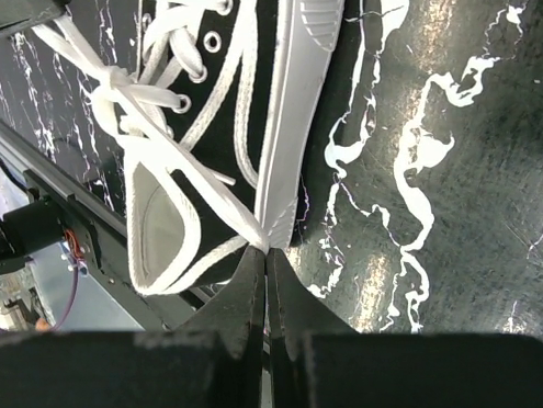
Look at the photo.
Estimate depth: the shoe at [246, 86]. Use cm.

about 18.0 cm

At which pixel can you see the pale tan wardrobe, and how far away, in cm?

I'd need a view that shows the pale tan wardrobe, and this one doesn't.

